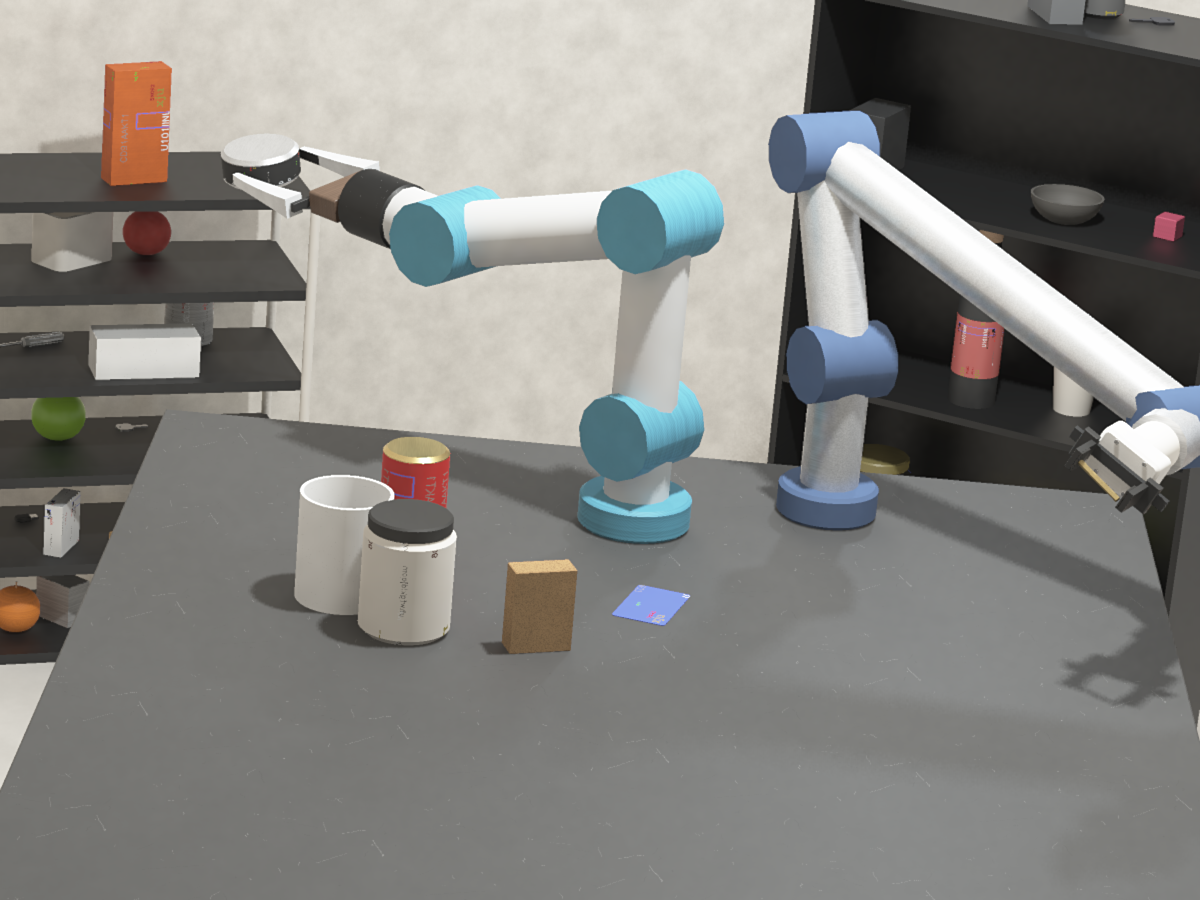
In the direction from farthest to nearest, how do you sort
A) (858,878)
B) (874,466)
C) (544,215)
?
(874,466)
(544,215)
(858,878)

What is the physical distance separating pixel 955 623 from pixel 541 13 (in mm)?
2422

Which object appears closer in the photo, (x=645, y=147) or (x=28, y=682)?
(x=28, y=682)

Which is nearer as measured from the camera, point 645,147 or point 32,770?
point 32,770

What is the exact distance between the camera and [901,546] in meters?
3.95

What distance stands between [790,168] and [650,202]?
0.727 ft

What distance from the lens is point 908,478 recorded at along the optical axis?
413.8 centimetres

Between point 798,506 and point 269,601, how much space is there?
607mm

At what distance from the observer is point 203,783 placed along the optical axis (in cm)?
329.8

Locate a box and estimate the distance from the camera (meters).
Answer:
(539, 606), 3.600 meters

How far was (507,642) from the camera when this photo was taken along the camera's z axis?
11.858 feet

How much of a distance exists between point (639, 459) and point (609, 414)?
56 millimetres

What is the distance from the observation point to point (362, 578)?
3611 millimetres

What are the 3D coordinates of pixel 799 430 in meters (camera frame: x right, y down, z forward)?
(0.259, -0.025, 4.967)

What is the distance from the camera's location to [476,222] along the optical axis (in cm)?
390.2

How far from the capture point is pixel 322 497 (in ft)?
12.16

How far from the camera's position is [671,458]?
3.90m

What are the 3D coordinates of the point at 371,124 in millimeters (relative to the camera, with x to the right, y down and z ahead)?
(-357, -508, 5973)
